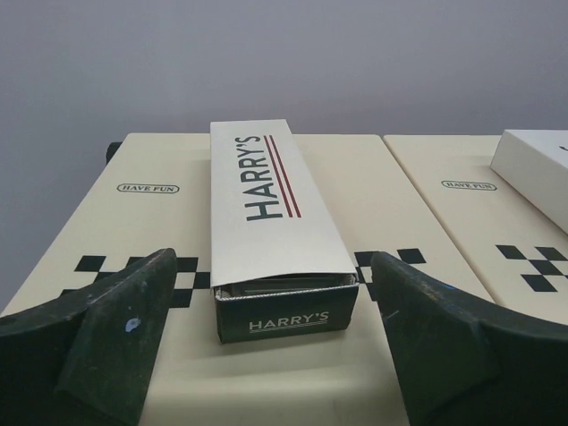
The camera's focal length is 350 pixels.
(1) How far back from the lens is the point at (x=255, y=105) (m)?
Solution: 0.337 metres
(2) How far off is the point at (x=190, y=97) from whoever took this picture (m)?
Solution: 0.322 metres
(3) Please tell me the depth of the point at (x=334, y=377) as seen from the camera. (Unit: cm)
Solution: 13.0 centimetres
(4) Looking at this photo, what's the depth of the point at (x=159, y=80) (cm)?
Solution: 31.0 centimetres
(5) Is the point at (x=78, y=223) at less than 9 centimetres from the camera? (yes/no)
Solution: No
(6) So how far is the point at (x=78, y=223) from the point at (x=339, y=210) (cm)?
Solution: 16.0 centimetres
